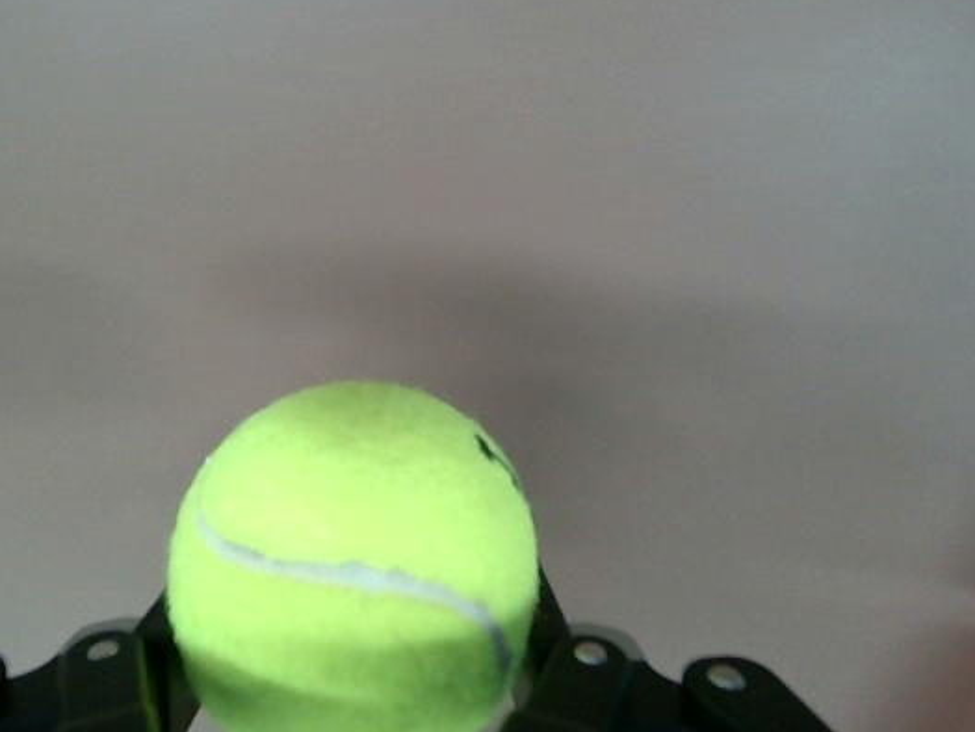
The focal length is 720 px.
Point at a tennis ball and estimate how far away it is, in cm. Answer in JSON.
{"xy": [353, 556], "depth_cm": 10.8}
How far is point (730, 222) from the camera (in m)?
0.316
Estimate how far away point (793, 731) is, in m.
0.094
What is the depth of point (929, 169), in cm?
31.2
